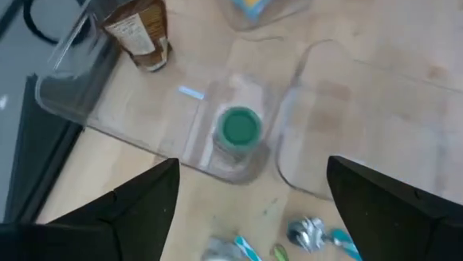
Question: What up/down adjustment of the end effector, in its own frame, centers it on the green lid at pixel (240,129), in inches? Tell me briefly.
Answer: Move the gripper 1.5 inches down.

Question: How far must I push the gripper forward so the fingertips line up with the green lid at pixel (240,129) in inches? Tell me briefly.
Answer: About 5.2 inches along the axis.

